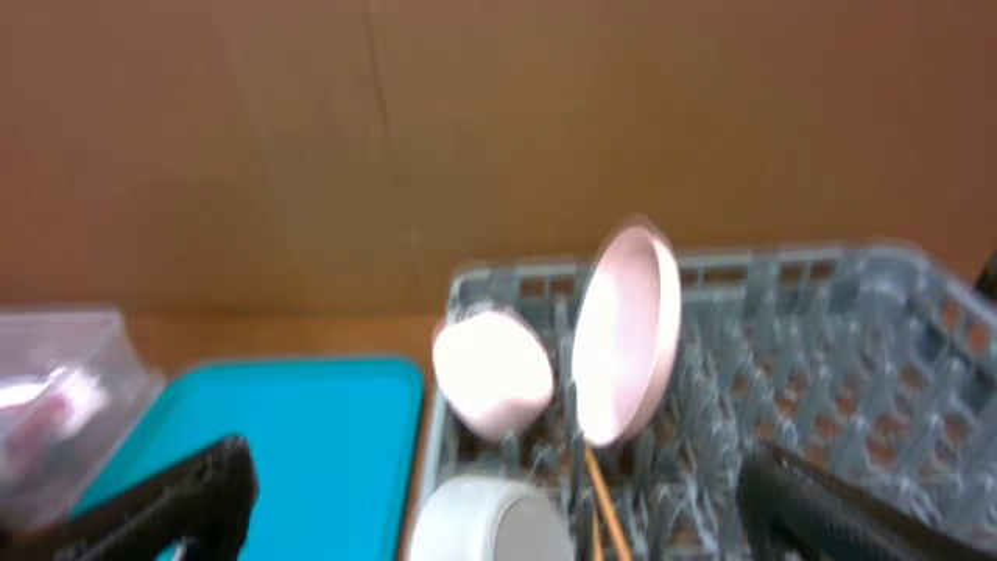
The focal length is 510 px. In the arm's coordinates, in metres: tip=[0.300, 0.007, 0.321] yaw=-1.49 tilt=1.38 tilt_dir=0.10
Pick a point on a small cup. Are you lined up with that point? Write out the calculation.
Small cup: at (489, 519)
Where the gripper would land if lowered vertically: below the image
Error right in the image ≈ -0.020 m
Error up in the image ≈ 0.101 m
Image right, in the arm's axes = (cos(yaw), sin(yaw)) = (cos(-1.49), sin(-1.49)) = (0.081, -0.997)
Image up, in the arm's axes = (-sin(yaw), cos(yaw)) = (0.997, 0.081)
Move = error right × image right + error up × image up = -0.020 × (0.081, -0.997) + 0.101 × (0.997, 0.081) = (0.099, 0.028) m
Goal = tip + move = (0.300, 0.007) + (0.099, 0.028) = (0.399, 0.035) m
Length of the move = √(0.099² + 0.028²) = 0.103 m
Lined up (within 0.02 m)? 0.103 ≥ 0.02, so no
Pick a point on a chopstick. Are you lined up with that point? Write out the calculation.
Chopstick: at (617, 535)
Where the gripper would land if lowered vertically: below the image
Error right in the image ≈ 0.066 m
Error up in the image ≈ 0.134 m
Image right, in the arm's axes = (cos(yaw), sin(yaw)) = (cos(-1.49), sin(-1.49)) = (0.081, -0.997)
Image up, in the arm's axes = (-sin(yaw), cos(yaw)) = (0.997, 0.081)
Move = error right × image right + error up × image up = 0.066 × (0.081, -0.997) + 0.134 × (0.997, 0.081) = (0.139, -0.055) m
Goal = tip + move = (0.300, 0.007) + (0.139, -0.055) = (0.439, -0.048) m
Length of the move = √(0.139² + (-0.055)²) = 0.149 m
Lined up (within 0.02 m)? 0.149 ≥ 0.02, so no
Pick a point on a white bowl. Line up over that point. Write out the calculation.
White bowl: at (631, 301)
Where the gripper would land if lowered vertically: below the image
Error right in the image ≈ 0.106 m
Error up in the image ≈ 0.308 m
Image right, in the arm's axes = (cos(yaw), sin(yaw)) = (cos(-1.49), sin(-1.49)) = (0.081, -0.997)
Image up, in the arm's axes = (-sin(yaw), cos(yaw)) = (0.997, 0.081)
Move = error right × image right + error up × image up = 0.106 × (0.081, -0.997) + 0.308 × (0.997, 0.081) = (0.316, -0.081) m
Goal = tip + move = (0.300, 0.007) + (0.316, -0.081) = (0.616, -0.074) m
Length of the move = √(0.316² + (-0.081)²) = 0.326 m
Lined up before the move (within 0.02 m)? 0.326 ≥ 0.02, so no
